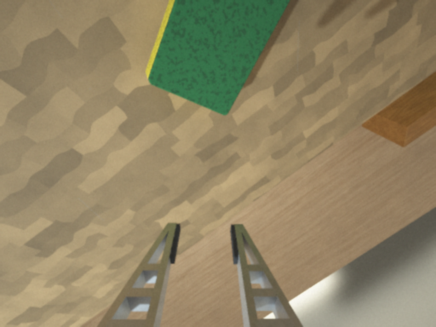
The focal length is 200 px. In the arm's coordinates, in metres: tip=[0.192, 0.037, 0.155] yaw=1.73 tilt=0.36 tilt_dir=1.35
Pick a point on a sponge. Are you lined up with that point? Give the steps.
Sponge: at (211, 48)
Going straight down, the gripper lands at: (167, 125)
Offset right in the picture ≈ 0.034 m
Offset up in the picture ≈ 0.073 m
Picture right, in the arm's axes = (cos(yaw), sin(yaw)) = (cos(1.73), sin(1.73)) = (-0.159, 0.987)
Picture up, in the arm's axes = (-sin(yaw), cos(yaw)) = (-0.987, -0.159)
Move = offset right * picture right + offset up * picture up = 0.034 * (-0.159, 0.987) + 0.073 * (-0.987, -0.159) = (-0.077, 0.022) m
New position = tip + move = (0.192, 0.037) + (-0.077, 0.022) = (0.115, 0.059) m
Length of the move = sqrt((-0.077)^2 + 0.022^2) = 0.080 m
Lined up (within 0.02 m)? 0.080 >= 0.02, so no
